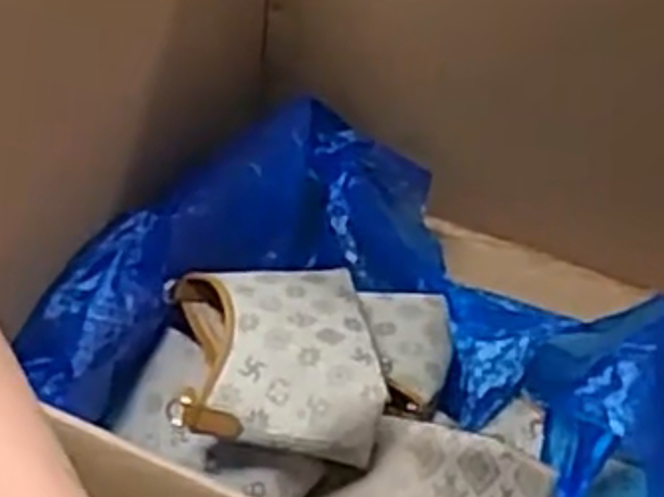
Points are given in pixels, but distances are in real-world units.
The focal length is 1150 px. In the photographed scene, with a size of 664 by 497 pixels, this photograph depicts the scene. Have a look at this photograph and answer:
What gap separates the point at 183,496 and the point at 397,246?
0.738 meters

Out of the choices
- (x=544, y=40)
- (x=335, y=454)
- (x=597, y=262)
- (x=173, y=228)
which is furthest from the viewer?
(x=597, y=262)

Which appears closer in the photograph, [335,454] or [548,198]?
[335,454]

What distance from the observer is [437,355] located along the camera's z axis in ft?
3.532

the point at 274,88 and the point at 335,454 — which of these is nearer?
the point at 335,454

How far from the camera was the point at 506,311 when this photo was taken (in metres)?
1.160

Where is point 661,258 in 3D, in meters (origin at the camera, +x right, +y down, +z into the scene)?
(0.356, 0.010, 1.274)

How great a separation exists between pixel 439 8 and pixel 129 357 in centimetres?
50.1

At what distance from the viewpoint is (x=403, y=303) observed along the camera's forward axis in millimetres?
1116

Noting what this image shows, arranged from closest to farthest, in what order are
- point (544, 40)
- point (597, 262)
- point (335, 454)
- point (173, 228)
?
point (335, 454), point (173, 228), point (544, 40), point (597, 262)

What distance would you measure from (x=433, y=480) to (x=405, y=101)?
1.708 ft

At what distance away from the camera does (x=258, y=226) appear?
108.4cm

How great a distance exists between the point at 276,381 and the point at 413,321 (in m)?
0.217

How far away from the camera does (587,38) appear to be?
1.174 metres

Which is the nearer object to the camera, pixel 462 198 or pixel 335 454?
pixel 335 454

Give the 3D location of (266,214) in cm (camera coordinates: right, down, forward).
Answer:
(-6.2, -3.2, 109.3)

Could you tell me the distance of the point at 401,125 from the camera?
1.339 meters

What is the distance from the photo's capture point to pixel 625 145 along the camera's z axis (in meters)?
1.235

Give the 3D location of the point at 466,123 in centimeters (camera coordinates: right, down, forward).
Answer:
(15.1, -14.1, 130.2)

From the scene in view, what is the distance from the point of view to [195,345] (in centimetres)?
104.8

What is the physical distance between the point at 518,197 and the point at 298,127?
0.298 metres

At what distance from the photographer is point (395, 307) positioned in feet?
3.647

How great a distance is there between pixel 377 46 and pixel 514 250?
0.915 feet
